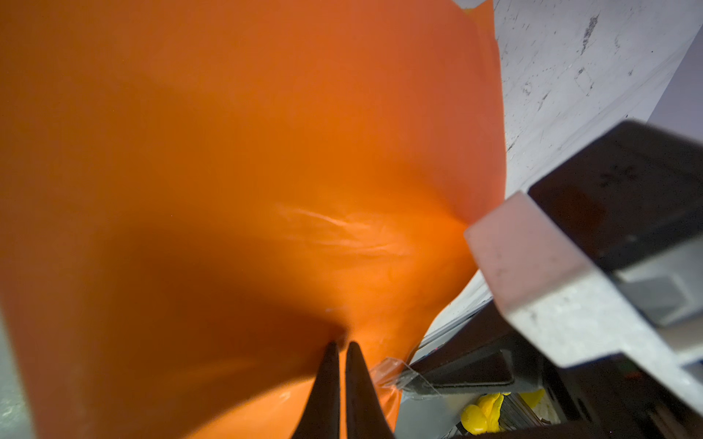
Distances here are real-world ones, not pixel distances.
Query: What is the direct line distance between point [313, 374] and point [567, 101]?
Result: Roughly 33.7 cm in a straight line.
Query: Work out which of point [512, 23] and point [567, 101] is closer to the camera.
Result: That's point [512, 23].
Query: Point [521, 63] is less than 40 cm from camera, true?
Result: Yes.
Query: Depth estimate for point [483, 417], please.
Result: That's 63.1 cm.
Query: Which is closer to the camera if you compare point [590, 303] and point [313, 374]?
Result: Going with point [590, 303].
